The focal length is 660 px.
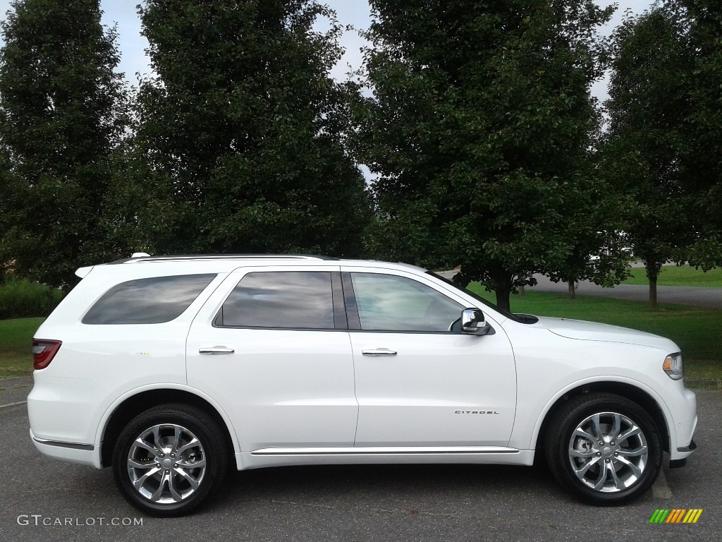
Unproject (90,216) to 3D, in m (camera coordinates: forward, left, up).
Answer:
(14.05, 5.75, 1.16)

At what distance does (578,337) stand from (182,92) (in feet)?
27.9

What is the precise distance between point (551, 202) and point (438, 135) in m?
1.94

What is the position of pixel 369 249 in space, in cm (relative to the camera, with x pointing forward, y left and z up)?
(1002, -12, 33)

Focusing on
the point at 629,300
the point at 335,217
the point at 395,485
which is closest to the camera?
the point at 395,485

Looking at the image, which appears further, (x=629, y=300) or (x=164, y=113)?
(x=629, y=300)

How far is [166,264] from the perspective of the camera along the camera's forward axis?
4949 millimetres

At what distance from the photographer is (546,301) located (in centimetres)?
2988

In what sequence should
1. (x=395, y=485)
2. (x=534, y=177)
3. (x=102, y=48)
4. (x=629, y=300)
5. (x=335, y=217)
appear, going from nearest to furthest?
(x=395, y=485), (x=534, y=177), (x=335, y=217), (x=102, y=48), (x=629, y=300)

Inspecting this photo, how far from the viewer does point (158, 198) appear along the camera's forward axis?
10758 mm

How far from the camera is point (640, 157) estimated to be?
33.8 feet

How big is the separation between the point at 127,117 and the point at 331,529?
11586 millimetres

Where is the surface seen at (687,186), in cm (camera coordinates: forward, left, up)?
(1076, -530, 137)

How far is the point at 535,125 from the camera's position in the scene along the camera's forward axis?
923cm

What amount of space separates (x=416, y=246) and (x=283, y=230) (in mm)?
2455

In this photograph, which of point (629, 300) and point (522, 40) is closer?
point (522, 40)

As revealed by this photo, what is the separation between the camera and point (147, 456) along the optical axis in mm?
4582

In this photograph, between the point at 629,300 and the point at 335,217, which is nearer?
the point at 335,217

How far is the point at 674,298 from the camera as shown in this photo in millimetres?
28875

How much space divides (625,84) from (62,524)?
1279 centimetres

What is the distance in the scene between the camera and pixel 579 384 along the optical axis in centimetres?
461

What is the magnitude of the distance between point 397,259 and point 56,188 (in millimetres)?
7344

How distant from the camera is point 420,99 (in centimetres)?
991
